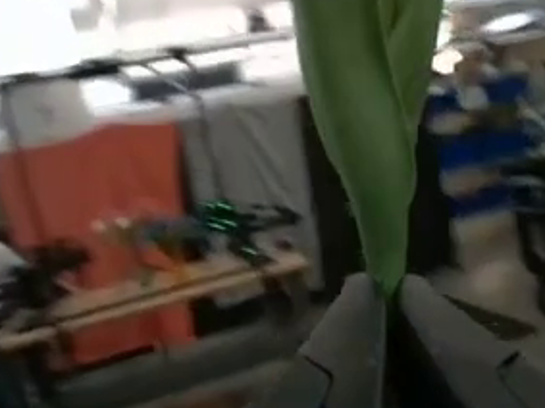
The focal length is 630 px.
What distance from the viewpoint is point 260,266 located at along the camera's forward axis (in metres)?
2.524

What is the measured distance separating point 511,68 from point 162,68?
257.8cm

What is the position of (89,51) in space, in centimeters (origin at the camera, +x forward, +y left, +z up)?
(379.7, 105.9, 90.0)

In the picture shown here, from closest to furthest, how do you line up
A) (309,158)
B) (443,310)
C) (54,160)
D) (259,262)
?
1. (443,310)
2. (259,262)
3. (54,160)
4. (309,158)

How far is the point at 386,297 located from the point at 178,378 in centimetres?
277.0

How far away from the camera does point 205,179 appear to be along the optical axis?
4.011 meters

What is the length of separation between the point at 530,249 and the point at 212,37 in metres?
2.513

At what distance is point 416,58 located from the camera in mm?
103

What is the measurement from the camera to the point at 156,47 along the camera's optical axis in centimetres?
388.9

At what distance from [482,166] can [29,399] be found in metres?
3.513

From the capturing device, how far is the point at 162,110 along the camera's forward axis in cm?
393.9

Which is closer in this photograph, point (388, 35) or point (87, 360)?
point (388, 35)

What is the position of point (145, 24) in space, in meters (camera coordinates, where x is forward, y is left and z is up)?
(3.887, 0.758, 1.093)

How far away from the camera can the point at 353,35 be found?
9.6cm

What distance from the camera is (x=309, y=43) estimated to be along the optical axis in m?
0.097

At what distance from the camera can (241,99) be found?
412.7 cm

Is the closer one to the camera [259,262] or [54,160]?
[259,262]
